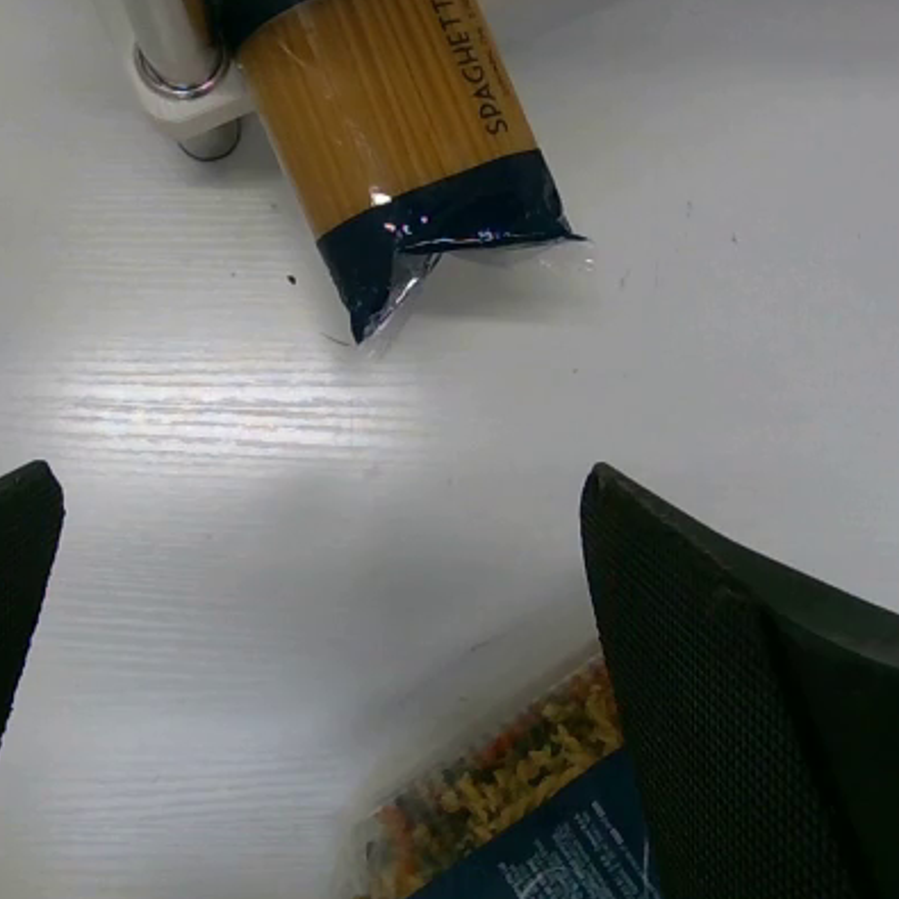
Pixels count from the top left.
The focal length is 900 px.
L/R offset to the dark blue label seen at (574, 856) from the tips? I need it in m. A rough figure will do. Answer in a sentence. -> Measured left/right from the fingertips, the dark blue label seen at (574, 856) sits 0.07 m right.
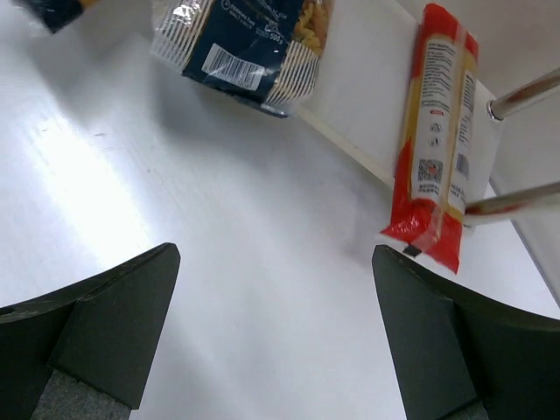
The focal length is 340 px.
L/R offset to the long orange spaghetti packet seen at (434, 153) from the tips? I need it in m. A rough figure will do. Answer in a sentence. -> Measured left/right from the fingertips, the long orange spaghetti packet seen at (434, 153) sits 0.14 m right.
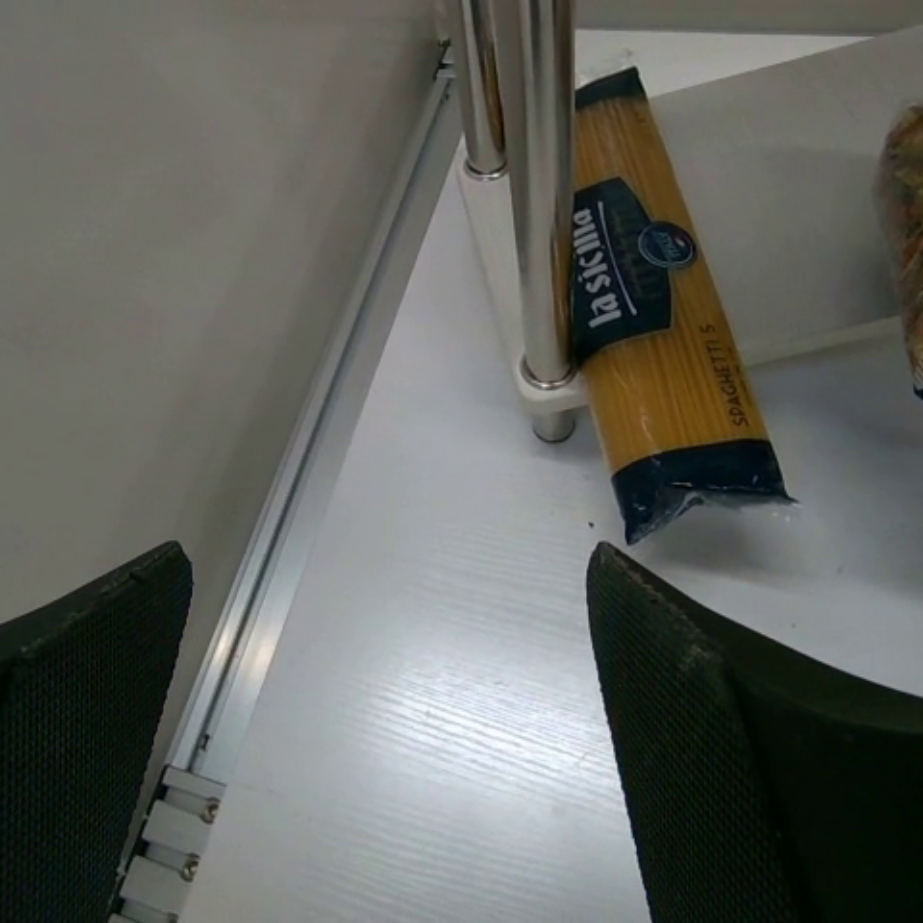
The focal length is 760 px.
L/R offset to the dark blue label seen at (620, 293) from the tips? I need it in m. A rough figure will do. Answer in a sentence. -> Measured left/right from the fingertips, the dark blue label seen at (620, 293) sits 0.11 m right.
